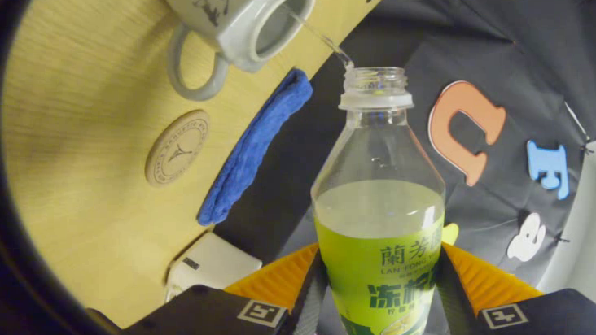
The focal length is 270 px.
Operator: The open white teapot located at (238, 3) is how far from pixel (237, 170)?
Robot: The direct distance between pixel (237, 170) and the open white teapot located at (238, 3) works out to 17.0 in.
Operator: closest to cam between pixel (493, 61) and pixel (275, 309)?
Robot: Between pixel (493, 61) and pixel (275, 309), the lens is nearest to pixel (275, 309).
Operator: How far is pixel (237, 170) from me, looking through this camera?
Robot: Pixel (237, 170) sits 19.8 in from the camera.
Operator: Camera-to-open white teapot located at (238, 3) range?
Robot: The estimated depth of the open white teapot located at (238, 3) from the camera is 3.4 in.
